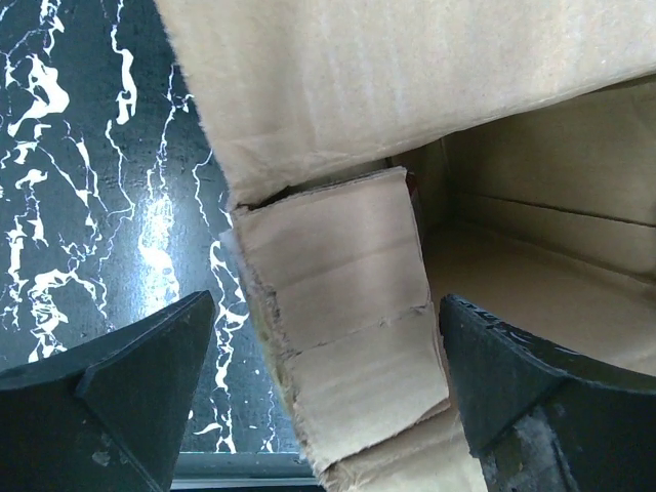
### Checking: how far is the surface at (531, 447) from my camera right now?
3.2 inches

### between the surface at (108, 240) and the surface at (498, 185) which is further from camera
the surface at (108, 240)

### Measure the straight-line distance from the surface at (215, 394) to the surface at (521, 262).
10.5 inches

